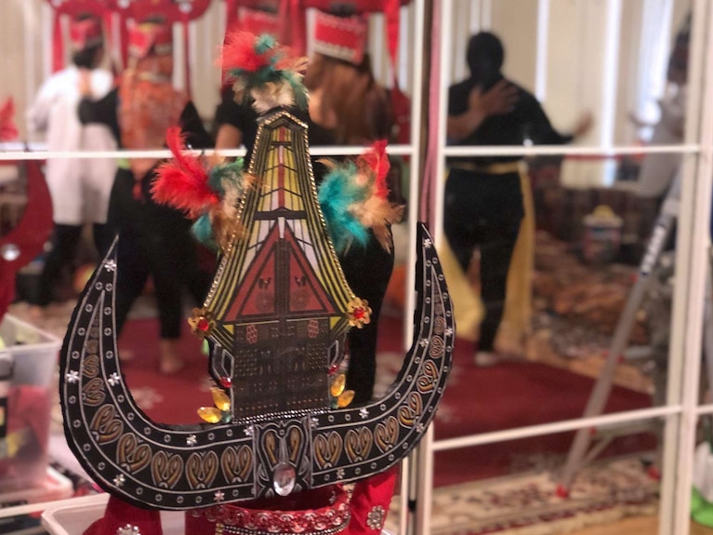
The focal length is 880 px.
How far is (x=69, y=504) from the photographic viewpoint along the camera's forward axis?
50.7 inches

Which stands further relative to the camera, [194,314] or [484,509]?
[484,509]

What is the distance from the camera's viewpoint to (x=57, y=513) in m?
1.19

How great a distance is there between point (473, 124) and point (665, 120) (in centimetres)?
73

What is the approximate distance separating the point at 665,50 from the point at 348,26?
1.36 meters

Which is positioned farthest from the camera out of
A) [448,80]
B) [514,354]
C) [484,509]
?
[514,354]

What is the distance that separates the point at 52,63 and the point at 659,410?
2563 millimetres

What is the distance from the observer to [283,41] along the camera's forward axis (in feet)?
6.71

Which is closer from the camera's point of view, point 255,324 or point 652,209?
point 255,324

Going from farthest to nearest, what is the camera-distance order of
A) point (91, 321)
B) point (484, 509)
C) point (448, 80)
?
point (484, 509), point (448, 80), point (91, 321)

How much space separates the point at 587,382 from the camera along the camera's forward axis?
301 cm

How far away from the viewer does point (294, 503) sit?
116 cm

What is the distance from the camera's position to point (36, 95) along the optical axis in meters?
3.28

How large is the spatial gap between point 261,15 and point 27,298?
4.39 feet

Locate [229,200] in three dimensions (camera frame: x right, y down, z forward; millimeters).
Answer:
(-146, -77, 1009)

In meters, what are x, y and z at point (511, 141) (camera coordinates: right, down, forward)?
(0.40, -0.32, 2.27)

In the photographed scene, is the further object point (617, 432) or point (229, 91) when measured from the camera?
point (617, 432)

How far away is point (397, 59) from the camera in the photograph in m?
1.82

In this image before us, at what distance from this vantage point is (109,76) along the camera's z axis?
3.09 metres

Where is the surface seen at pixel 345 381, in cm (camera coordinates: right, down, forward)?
(-1, 15, 113)

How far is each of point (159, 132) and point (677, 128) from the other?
1.51m

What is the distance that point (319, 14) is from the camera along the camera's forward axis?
208 centimetres

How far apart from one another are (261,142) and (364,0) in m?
1.09
